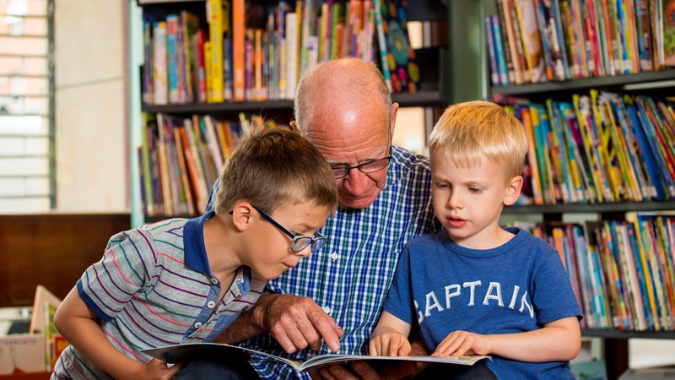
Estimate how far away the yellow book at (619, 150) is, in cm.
252.3
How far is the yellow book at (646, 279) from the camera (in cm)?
251.6
